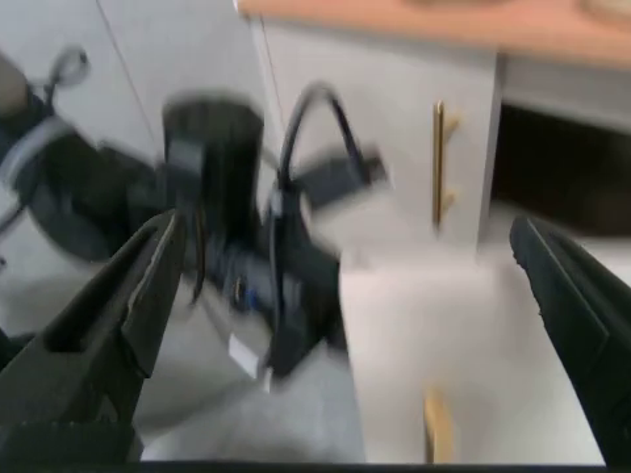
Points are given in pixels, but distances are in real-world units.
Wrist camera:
**Question:** Between the spot at pixel 356,38 and the spot at pixel 330,130, what's the distance? Tell me briefly.
**Answer:** approx 15.9 centimetres

**Question:** From the camera, how far is the spot at pixel 526,87? Tell me briefly.
**Answer:** Estimated at 36.2 centimetres.

**Question:** Seen from the camera, which is farther off, the spot at pixel 330,130 or the spot at pixel 475,96? Tell me briefly.
**Answer:** The spot at pixel 330,130 is further.

**Question:** Depth reading at the spot at pixel 116,128? Tell me briefly.
**Answer:** 62.1 centimetres or so.

**Question:** Estimate the camera's range to the spot at pixel 293,451. Tell me briefly.
**Answer:** The camera is 85.5 centimetres from the spot at pixel 293,451.

